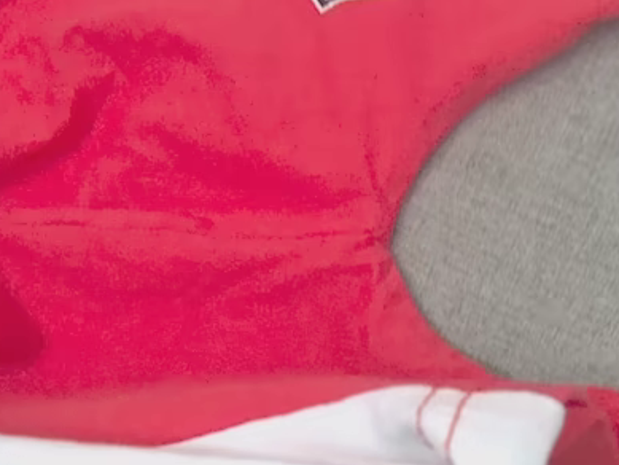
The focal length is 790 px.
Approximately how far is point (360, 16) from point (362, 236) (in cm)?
6.2

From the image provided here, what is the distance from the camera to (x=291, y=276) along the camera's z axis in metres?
0.221

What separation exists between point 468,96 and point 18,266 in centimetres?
14.0

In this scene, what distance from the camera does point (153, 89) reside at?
0.263m

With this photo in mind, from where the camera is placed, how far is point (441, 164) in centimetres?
22.1

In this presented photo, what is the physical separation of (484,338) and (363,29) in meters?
0.093

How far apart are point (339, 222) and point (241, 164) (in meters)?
0.034

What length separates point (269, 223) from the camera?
233 millimetres

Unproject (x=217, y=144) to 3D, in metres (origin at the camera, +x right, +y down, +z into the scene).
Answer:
(-0.025, -0.023, 0.244)

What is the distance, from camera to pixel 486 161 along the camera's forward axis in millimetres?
214

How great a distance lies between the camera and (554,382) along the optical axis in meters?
0.185

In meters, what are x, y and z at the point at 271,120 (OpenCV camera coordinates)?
(-0.009, -0.030, 0.239)

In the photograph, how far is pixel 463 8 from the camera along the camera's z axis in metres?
0.224

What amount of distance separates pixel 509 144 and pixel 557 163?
0.048ft

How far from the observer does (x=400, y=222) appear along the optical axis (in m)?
0.221

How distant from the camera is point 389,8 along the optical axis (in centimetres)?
23.4

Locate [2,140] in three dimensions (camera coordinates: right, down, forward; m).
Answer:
(-0.091, -0.025, 0.277)

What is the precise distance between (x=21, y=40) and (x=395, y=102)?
130 millimetres
